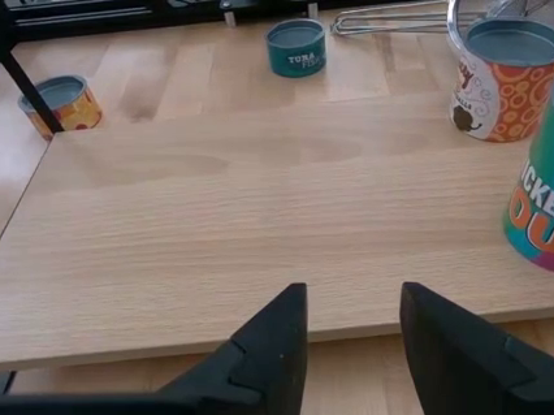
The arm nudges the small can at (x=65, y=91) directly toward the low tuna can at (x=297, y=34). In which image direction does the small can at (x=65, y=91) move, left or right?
right
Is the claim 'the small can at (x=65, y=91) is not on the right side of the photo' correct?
yes
